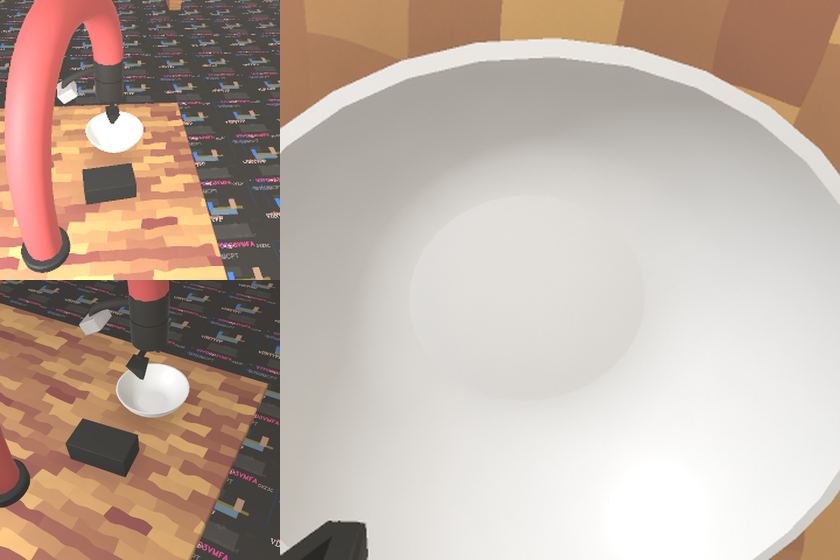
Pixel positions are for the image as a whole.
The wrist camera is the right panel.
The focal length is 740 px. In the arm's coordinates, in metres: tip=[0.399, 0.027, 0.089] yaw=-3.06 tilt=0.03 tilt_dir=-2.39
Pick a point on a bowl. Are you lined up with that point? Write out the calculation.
Bowl: pixel (535, 317)
Where the gripper would land: (574, 278)
Offset right in the picture ≈ -0.010 m
Offset up in the picture ≈ -0.011 m
Picture right, in the arm's axes = (cos(yaw), sin(yaw)) = (cos(-3.06), sin(-3.06)) = (-0.997, -0.082)
Picture up, in the arm's axes = (-sin(yaw), cos(yaw)) = (0.082, -0.997)
Move = offset right * picture right + offset up * picture up = -0.010 * (-0.997, -0.082) + (-0.011) * (0.082, -0.997) = (0.009, 0.012) m
New position = tip + move = (0.399, 0.027) + (0.009, 0.012) = (0.408, 0.039) m
Distance to move = sqrt(0.009^2 + 0.012^2) = 0.015 m
Lined up (within 0.02 m)? 0.015 < 0.02, so yes
